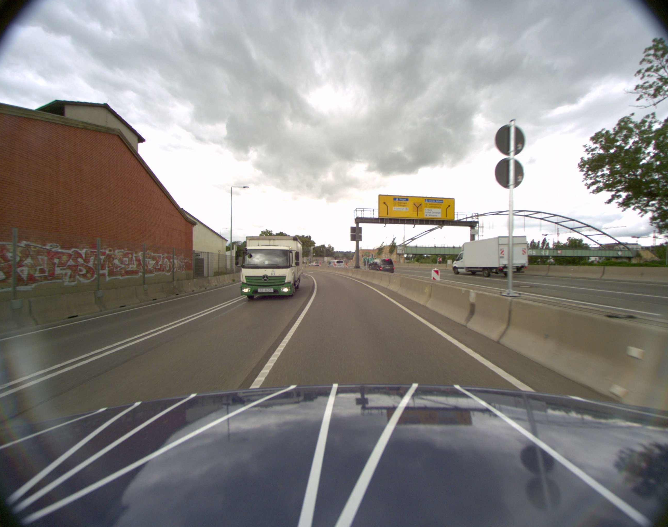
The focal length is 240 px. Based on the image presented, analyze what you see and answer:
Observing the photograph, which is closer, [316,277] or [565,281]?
[565,281]

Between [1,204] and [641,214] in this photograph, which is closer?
[1,204]

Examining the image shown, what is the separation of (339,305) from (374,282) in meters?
7.55

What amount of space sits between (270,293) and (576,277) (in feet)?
63.6

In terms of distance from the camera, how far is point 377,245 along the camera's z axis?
64.8 metres

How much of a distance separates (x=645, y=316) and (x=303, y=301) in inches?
412

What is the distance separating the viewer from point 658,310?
6.66m

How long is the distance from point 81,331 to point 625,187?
30041mm

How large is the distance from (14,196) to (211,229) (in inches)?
1084

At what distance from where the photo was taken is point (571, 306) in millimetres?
7530

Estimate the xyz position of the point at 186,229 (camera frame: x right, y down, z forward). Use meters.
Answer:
(-12.52, -2.90, 20.26)

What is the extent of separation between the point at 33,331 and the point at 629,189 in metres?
31.6

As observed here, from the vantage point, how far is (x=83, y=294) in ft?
34.6

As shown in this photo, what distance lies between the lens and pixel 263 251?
10.6 metres

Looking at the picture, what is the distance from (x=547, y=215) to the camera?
7560 cm

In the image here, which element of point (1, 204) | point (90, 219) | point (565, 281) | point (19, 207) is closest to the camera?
point (1, 204)

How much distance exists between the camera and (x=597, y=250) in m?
74.3

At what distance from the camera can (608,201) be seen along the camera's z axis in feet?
55.6

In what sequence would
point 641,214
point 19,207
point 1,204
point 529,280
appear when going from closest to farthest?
point 1,204, point 19,207, point 529,280, point 641,214

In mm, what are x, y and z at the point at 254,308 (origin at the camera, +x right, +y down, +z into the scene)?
(-3134, 1798, 9397)

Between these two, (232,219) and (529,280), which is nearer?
(529,280)

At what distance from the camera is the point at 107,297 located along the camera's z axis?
383 inches

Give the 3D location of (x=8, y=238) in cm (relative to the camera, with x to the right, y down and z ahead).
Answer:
(-1072, -83, 790)
